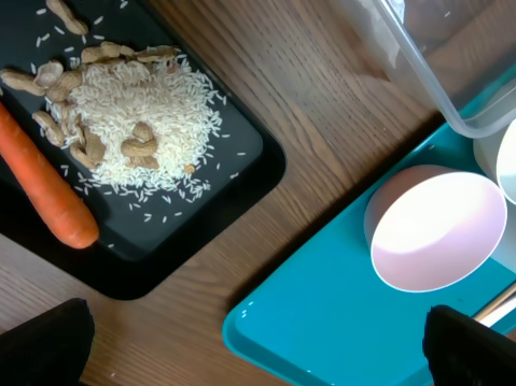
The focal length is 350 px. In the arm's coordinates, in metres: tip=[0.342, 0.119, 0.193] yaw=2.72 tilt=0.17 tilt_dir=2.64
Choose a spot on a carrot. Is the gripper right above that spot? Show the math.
Carrot: pixel (30, 162)
Going straight down, the gripper lands at: (218, 124)
Offset right in the image ≈ -0.133 m
Offset up in the image ≈ -0.018 m
Image right, in the arm's axes = (cos(yaw), sin(yaw)) = (cos(2.72), sin(2.72)) = (-0.912, 0.409)
Image up, in the arm's axes = (-sin(yaw), cos(yaw)) = (-0.409, -0.912)
Move = offset right * image right + offset up * image up = -0.133 * (-0.912, 0.409) + (-0.018) * (-0.409, -0.912) = (0.129, -0.038) m
Target = tip + move = (0.342, 0.119) + (0.129, -0.038) = (0.471, 0.081) m
Distance to move = sqrt(0.129^2 + (-0.038)^2) = 0.134 m
Lined up (within 0.02 m)? 0.134 >= 0.02, so no
